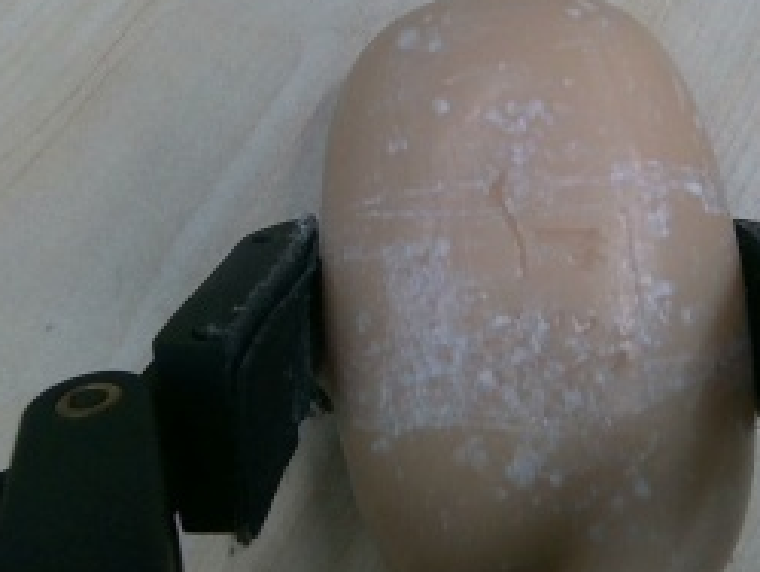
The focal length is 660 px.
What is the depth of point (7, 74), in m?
0.113
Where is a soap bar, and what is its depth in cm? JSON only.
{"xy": [539, 360], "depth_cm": 7.1}
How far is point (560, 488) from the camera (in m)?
0.069
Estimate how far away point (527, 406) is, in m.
0.070
